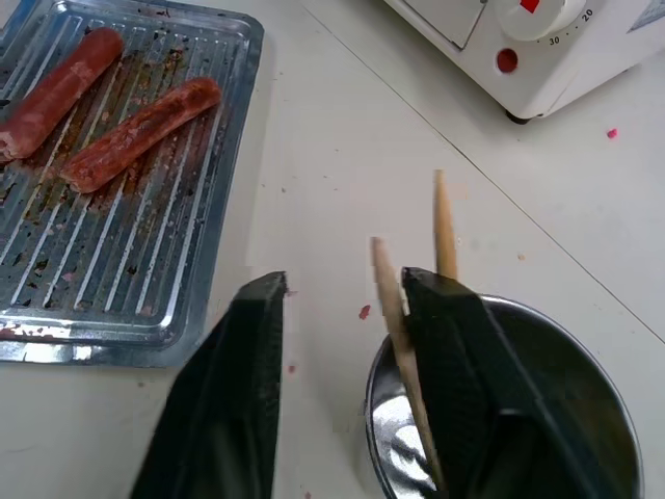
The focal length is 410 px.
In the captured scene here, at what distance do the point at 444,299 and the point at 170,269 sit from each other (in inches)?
5.98

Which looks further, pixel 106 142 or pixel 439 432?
pixel 106 142

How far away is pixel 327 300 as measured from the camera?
0.199 m

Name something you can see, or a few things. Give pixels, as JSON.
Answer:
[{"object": "silvery cup", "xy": [583, 417]}]

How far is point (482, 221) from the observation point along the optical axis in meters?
0.237

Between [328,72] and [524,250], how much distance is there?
17.4 cm

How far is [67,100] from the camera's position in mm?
213

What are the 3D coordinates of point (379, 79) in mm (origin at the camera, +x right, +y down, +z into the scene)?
(37, -120, 288)

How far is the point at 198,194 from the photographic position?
0.690ft

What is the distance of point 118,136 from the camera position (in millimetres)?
203

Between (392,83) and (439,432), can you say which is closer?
(439,432)

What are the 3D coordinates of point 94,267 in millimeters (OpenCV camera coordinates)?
(-109, 8, 190)

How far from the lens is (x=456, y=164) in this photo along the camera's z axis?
257 millimetres

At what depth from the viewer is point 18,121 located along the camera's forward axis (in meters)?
0.197

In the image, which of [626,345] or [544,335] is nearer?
[544,335]

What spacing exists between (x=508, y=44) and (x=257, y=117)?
0.507 ft

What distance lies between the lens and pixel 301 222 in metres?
0.219

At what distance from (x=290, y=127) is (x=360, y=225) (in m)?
0.080
